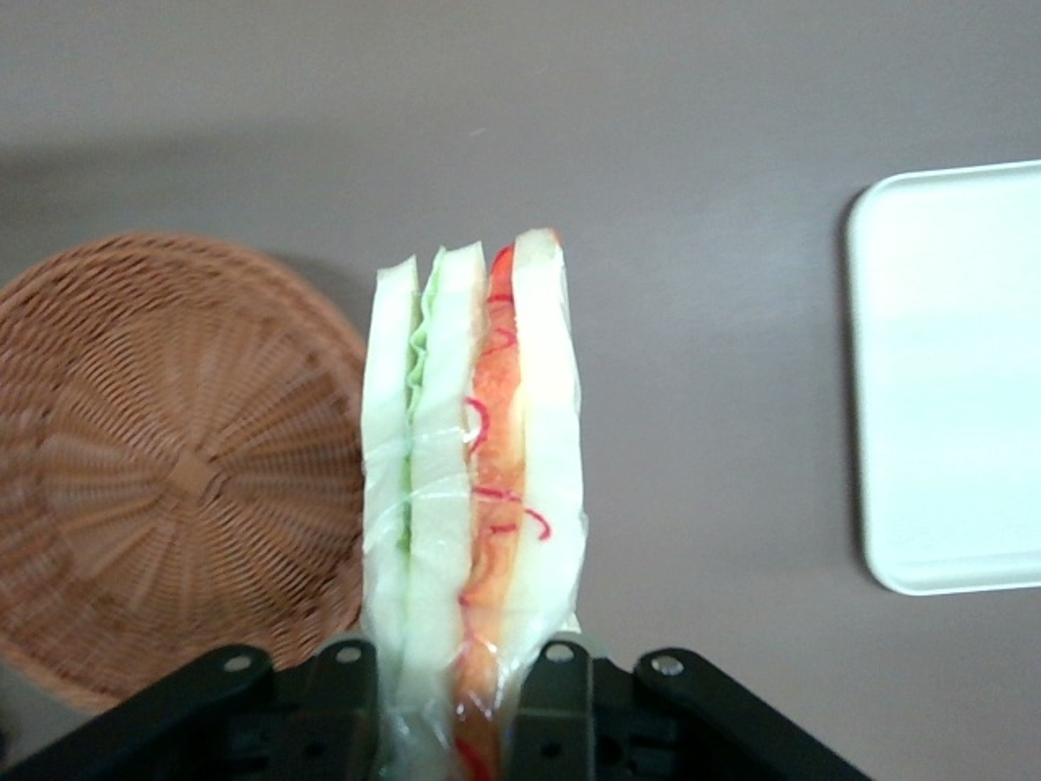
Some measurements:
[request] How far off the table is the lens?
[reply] 40.9 centimeters
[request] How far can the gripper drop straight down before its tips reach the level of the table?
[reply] 25.0 centimeters
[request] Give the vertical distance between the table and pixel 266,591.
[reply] 1.6 centimeters
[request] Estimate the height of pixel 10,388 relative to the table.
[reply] 3.3 centimeters
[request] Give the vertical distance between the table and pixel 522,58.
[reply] 0.0 centimeters
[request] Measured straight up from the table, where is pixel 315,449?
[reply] 1.9 centimeters
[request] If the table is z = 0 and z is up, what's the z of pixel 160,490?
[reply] 1.8 centimeters
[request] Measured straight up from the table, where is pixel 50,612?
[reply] 3.4 centimeters
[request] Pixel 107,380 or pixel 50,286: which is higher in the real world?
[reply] Pixel 50,286
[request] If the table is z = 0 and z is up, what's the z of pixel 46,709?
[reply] 0.0 centimeters
